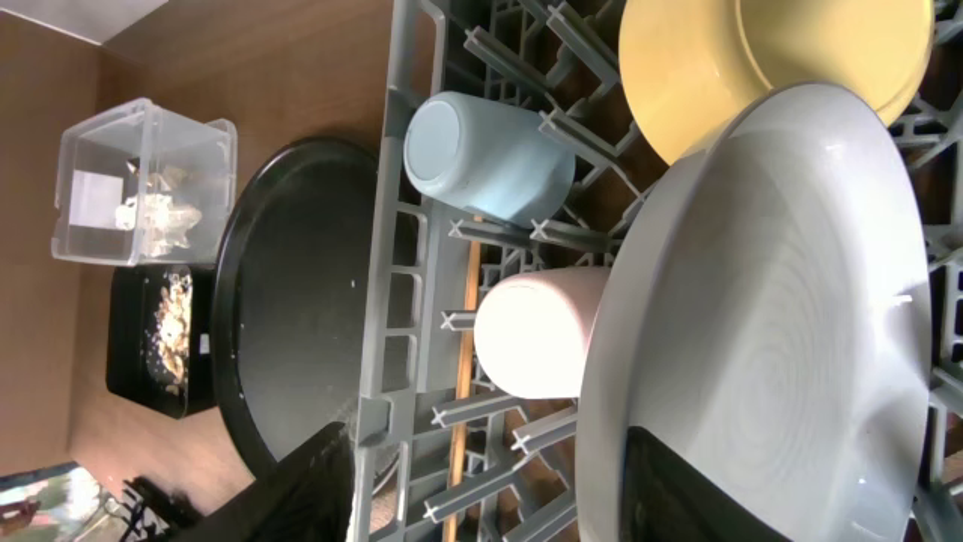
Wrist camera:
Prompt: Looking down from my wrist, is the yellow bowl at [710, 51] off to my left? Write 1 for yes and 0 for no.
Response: 0

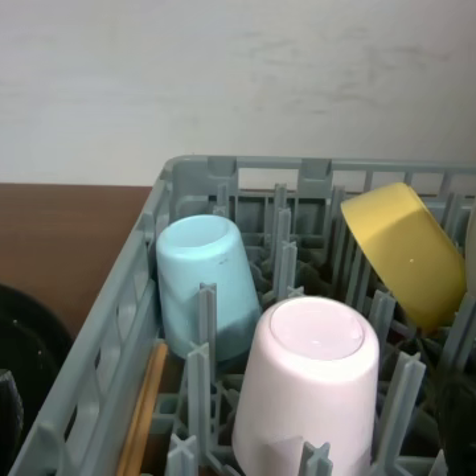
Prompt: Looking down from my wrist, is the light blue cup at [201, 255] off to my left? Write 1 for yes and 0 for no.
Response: 1

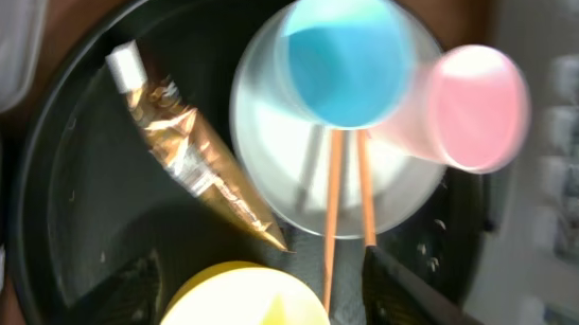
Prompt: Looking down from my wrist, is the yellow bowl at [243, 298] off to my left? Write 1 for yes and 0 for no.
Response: 1

